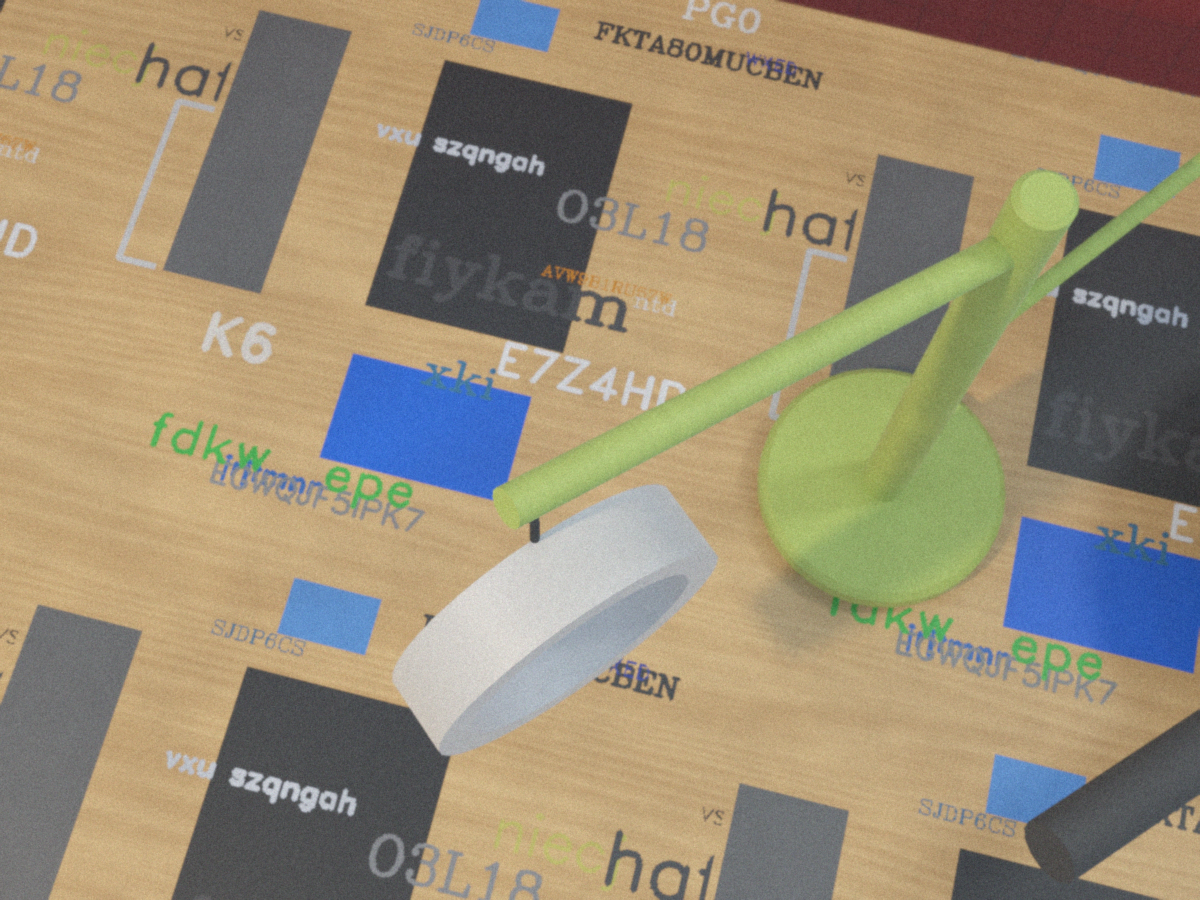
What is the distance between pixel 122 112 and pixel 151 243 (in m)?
0.067

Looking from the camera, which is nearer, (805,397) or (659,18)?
(805,397)

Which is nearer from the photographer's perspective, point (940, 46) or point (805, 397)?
point (805, 397)

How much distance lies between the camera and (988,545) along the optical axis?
696 mm

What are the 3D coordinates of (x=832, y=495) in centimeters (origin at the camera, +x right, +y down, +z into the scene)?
(9.4, 1.8, 69.9)

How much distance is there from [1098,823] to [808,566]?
0.188 meters

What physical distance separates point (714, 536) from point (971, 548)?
0.339 ft

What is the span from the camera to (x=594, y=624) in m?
0.533

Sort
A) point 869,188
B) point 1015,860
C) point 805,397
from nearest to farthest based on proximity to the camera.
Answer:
point 1015,860 < point 805,397 < point 869,188

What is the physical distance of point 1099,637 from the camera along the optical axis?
2.286 feet

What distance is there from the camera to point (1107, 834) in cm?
53.0

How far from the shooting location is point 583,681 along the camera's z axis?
53.2 cm

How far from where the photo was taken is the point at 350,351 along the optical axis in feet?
2.392

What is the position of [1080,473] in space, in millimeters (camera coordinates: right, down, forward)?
(201, 10, 721)

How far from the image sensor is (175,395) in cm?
72.0

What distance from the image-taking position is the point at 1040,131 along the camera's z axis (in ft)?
2.544

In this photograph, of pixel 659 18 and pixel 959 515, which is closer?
pixel 959 515

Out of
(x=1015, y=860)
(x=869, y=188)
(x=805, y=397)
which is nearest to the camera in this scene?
(x=1015, y=860)

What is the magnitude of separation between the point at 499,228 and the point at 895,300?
0.312m

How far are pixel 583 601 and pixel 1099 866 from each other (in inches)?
12.48

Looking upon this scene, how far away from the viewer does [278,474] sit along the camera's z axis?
2.329 ft

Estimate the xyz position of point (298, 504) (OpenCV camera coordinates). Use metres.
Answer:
(-0.123, 0.022, 0.706)
